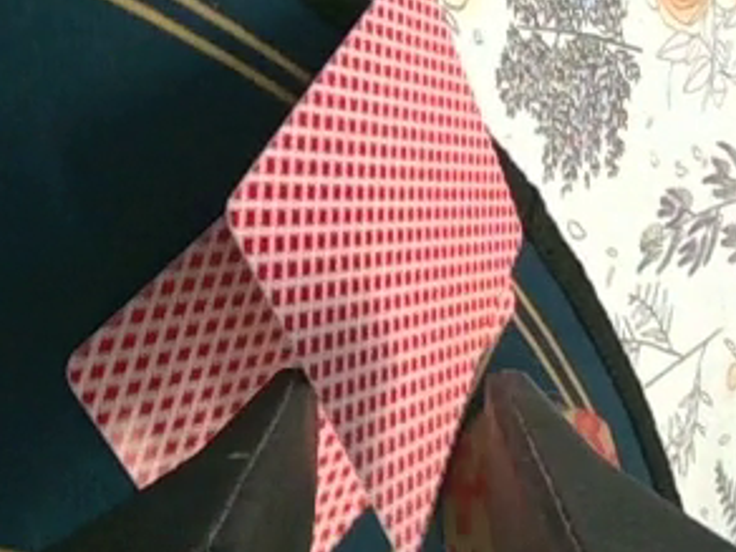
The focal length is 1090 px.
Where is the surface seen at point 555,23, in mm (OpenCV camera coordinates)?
(41, -55, 234)

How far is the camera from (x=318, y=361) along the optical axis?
15.8cm

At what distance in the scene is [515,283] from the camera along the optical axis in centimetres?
22.3

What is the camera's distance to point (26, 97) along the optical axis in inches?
5.42

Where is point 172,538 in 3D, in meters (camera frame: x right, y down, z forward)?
(-0.015, 0.021, 0.087)

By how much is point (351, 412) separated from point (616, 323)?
12.2 centimetres

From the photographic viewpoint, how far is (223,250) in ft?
0.535

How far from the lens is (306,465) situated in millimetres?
135

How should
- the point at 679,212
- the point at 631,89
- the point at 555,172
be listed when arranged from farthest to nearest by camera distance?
the point at 679,212
the point at 631,89
the point at 555,172

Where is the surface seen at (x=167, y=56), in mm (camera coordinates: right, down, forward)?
(-28, -31, 153)

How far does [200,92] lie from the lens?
15.8 cm

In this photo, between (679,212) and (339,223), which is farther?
(679,212)

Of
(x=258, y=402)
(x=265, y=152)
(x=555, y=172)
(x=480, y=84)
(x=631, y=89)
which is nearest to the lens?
(x=258, y=402)

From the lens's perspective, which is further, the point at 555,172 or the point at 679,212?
the point at 679,212

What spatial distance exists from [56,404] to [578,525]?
8.1 centimetres

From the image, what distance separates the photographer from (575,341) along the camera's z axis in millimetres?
243

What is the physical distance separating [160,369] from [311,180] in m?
0.035

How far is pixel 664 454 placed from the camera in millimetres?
280

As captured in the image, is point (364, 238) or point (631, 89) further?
point (631, 89)

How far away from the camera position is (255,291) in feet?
0.553

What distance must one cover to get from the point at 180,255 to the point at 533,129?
0.101m

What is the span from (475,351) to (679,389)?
12.1 centimetres

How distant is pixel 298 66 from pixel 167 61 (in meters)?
0.025
